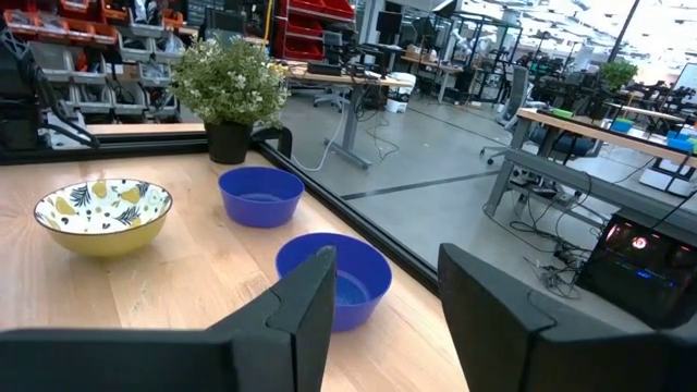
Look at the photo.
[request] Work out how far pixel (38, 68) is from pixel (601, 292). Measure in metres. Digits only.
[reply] 2.644
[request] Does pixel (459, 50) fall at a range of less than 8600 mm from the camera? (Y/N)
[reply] Y
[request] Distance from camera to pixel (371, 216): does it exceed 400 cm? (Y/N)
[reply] N
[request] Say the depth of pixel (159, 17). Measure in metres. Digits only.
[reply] 1.941
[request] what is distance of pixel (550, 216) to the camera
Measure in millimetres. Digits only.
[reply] 2862
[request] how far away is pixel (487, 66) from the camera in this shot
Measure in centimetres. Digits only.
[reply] 524.2
